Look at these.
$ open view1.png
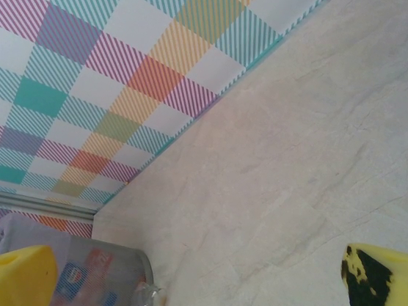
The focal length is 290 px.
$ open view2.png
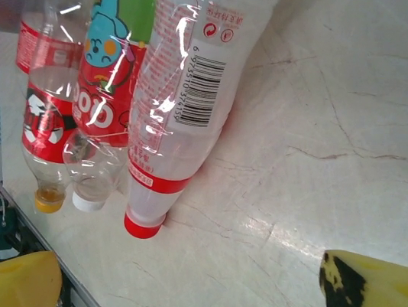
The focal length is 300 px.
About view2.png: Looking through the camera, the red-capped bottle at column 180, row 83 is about 14.3 centimetres away.
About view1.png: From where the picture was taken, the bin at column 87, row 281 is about 50.1 centimetres away.
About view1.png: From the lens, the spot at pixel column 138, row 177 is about 79.5 centimetres away.
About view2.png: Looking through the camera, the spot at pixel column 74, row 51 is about 24.5 centimetres away.
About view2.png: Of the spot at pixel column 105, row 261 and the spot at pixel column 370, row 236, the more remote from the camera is the spot at pixel column 105, row 261.
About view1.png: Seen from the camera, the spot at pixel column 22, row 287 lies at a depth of 7.6 centimetres.
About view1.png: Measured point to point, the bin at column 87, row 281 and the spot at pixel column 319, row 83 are 50.3 centimetres apart.
